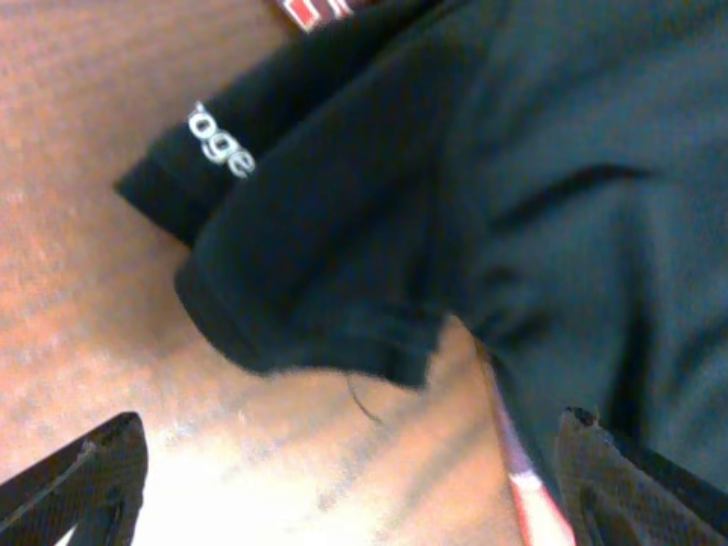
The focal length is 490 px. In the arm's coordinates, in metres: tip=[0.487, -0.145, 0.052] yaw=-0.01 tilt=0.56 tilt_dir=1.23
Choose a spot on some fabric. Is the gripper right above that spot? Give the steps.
Fabric: pixel (545, 166)
Going straight down, the gripper lands at: (308, 398)
Gap right in the image ≈ 0.075 m
Gap up in the image ≈ 0.077 m
Image right, in the arm's axes = (cos(yaw), sin(yaw)) = (cos(-0.01), sin(-0.01)) = (1.000, -0.010)
Image up, in the arm's axes = (-sin(yaw), cos(yaw)) = (0.010, 1.000)
Move = gap right * image right + gap up * image up = 0.075 * (1.000, -0.010) + 0.077 * (0.010, 1.000) = (0.076, 0.076) m
Goal = tip + move = (0.487, -0.145) + (0.076, 0.076) = (0.563, -0.069) m
Distance to move = sqrt(0.076^2 + 0.076^2) = 0.107 m
Lined up (within 0.02 m)? 0.107 >= 0.02, so no
